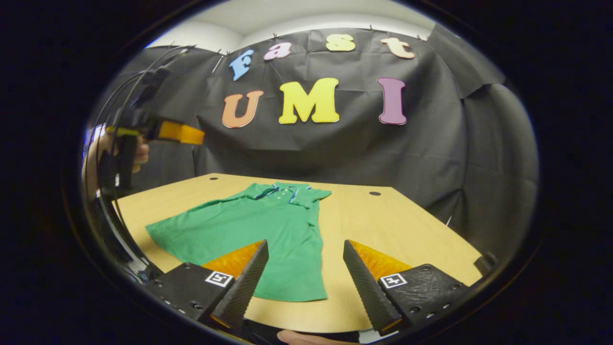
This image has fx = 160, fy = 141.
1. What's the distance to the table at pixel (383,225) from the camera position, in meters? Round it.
The depth is 0.33 m.
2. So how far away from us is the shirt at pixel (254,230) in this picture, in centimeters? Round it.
It's about 29 cm away.
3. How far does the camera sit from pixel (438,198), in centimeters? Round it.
Maybe 58 cm.
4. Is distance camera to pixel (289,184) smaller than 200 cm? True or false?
true
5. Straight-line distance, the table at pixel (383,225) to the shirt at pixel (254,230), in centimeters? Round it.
Just about 30 cm.
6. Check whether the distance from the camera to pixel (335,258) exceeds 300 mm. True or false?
false
